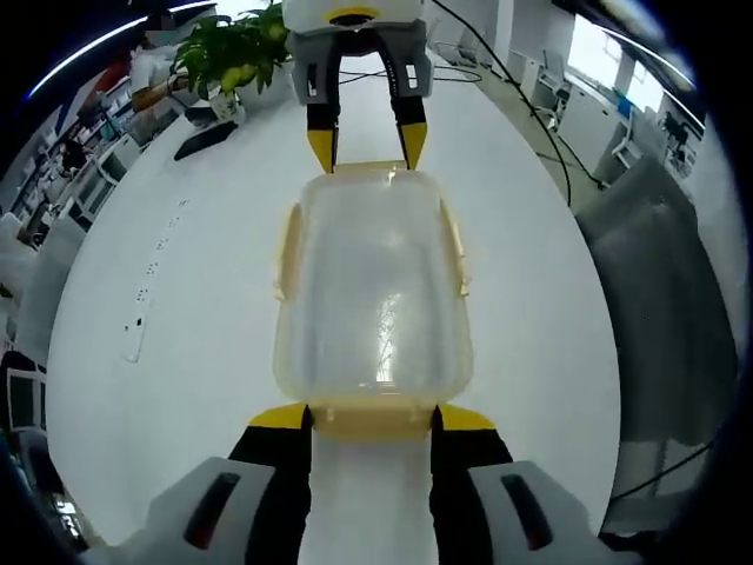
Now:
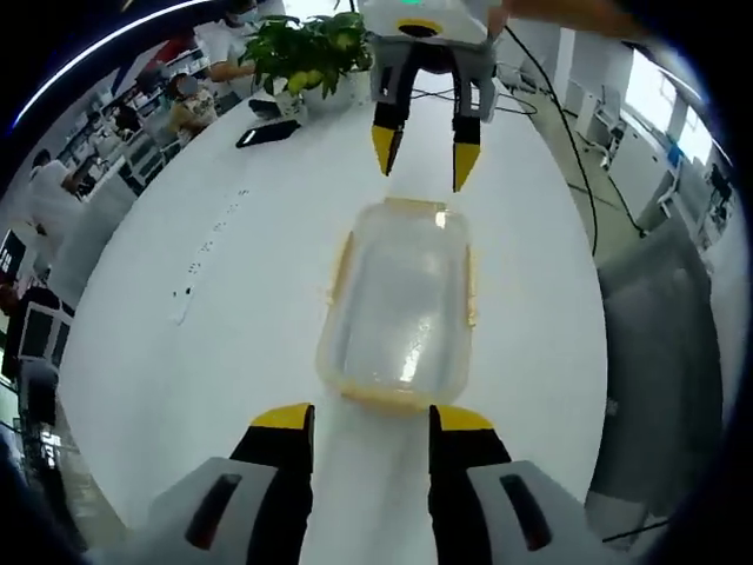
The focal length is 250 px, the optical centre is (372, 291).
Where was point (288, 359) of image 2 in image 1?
[253, 376]
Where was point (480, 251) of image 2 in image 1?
[450, 213]
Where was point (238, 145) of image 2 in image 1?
[176, 157]
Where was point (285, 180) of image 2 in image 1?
[225, 180]
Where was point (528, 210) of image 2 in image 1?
[492, 166]
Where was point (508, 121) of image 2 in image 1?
[452, 89]
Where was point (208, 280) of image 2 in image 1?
[158, 305]
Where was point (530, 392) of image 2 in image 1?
[541, 357]
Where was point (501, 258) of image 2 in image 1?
[475, 217]
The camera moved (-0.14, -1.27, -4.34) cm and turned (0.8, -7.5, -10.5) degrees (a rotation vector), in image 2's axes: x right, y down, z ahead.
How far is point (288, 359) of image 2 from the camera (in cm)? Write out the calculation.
Same point in image 1: (253, 376)
Lens distortion: too large to triangulate
Estimated depth ≈ 24.3 cm
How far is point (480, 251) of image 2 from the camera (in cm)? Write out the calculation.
Same point in image 1: (450, 213)
Lens distortion: too large to triangulate
Estimated depth ≈ 28.5 cm
